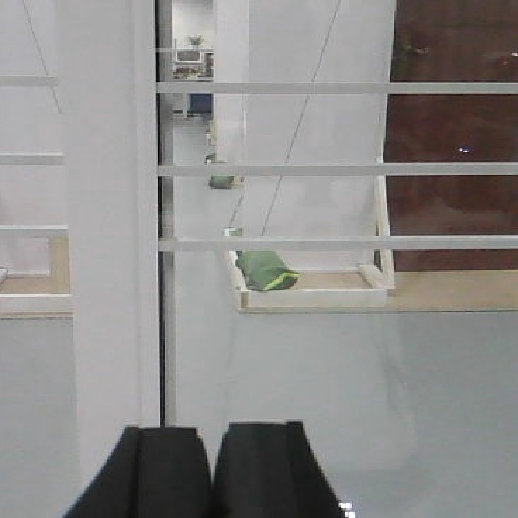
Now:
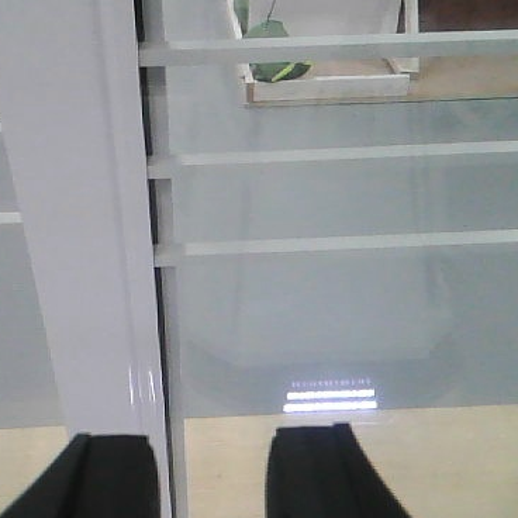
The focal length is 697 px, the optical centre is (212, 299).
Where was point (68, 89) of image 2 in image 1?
[105, 87]
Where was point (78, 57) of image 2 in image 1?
[114, 65]
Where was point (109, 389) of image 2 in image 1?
[115, 372]
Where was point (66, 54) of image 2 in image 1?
[106, 63]
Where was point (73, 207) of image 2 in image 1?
[100, 186]
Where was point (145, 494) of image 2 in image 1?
on the gripper
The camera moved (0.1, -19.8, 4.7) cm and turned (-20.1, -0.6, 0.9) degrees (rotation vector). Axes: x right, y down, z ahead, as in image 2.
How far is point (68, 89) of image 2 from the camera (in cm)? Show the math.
Same point in image 1: (105, 87)
Lens distortion: small
Without the rotation = (105, 87) rotated by (20.1, 0.6, -0.9) degrees = (86, -224)
Shift in y = -224 - 89 = -313 px
Pixels from centre = -224 - 299 = -523 px
Depth = (focal length * move down - pixels from centre * move ahead) / shift = (697 * (-19.8) - (-523) * 4.7) / (-313) = (-13800.6 - (-2458.1)) / (-313) = -11342.5 / (-313) = 36.2 cm
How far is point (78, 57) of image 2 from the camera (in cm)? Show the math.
Same point in image 1: (114, 65)
Lens distortion: small
Without the rotation = (114, 65) rotated by (20.1, 0.6, -0.9) degrees = (95, -256)
Shift in y = -256 - 57 = -313 px
Pixels from centre = -256 - 299 = -555 px
Depth = (focal length * move down - pixels from centre * move ahead) / shift = (697 * (-19.8) - (-555) * 4.7) / (-313) = (-13800.6 - (-2608.5)) / (-313) = -11192.1 / (-313) = 35.8 cm
